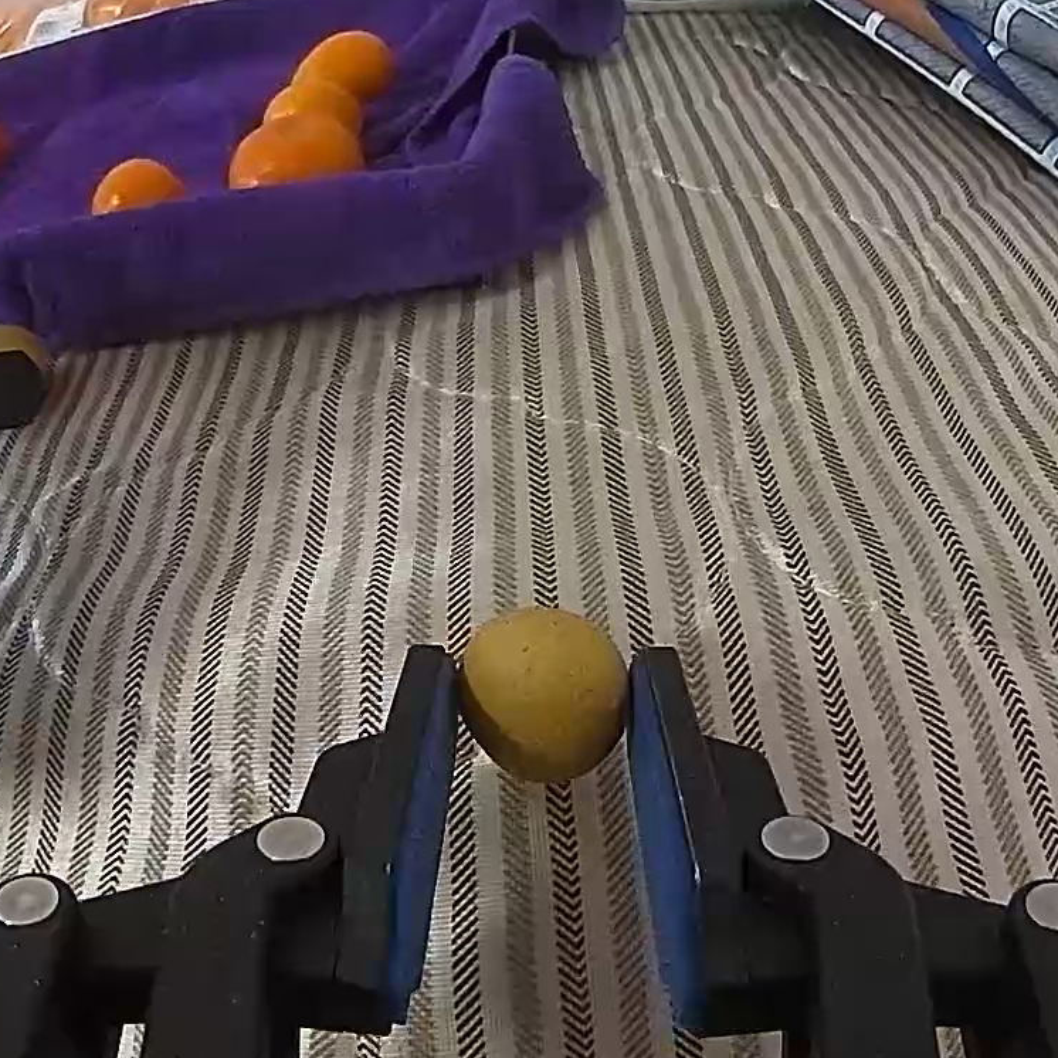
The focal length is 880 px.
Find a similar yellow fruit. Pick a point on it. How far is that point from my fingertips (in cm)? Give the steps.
Where the fingertips would meet: pixel (548, 690), depth ≈ 12.9 cm
Similar yellow fruit: pixel (543, 678), depth ≈ 11.3 cm
Ahead = object depth − fingertip depth = 11.3 − 12.9 = -1.6 cm
Right of the fingertips ≈ -0.1 cm
Down from the fingertips ≈ -0.6 cm
Total distance = √(ahead² + right² + down²) = √((-1.6)² + (-0.1)² + (-0.6)²) = 1.7 cm
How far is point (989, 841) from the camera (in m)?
0.12
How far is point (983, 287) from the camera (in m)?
0.21
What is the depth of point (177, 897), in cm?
6.8
